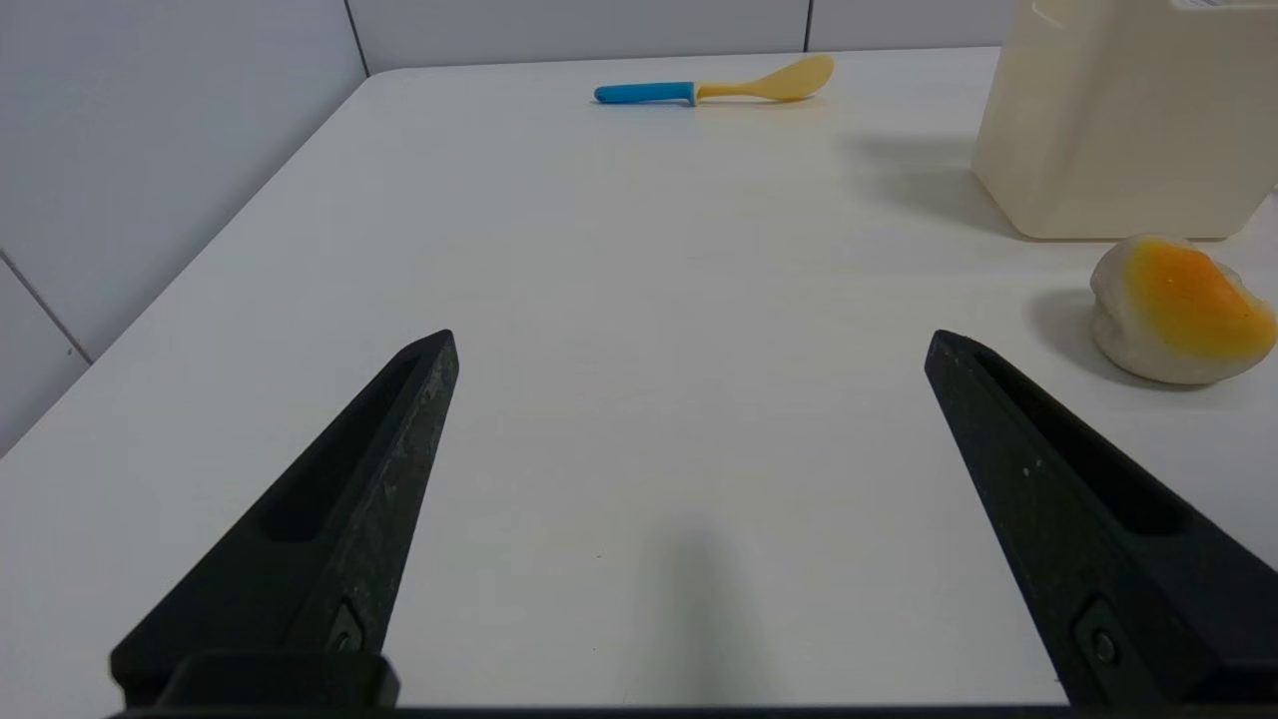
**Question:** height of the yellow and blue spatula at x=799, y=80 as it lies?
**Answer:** Its top is 2.4 centimeters up.

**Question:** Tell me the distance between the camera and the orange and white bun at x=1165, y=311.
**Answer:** 22.6 centimeters from the camera.

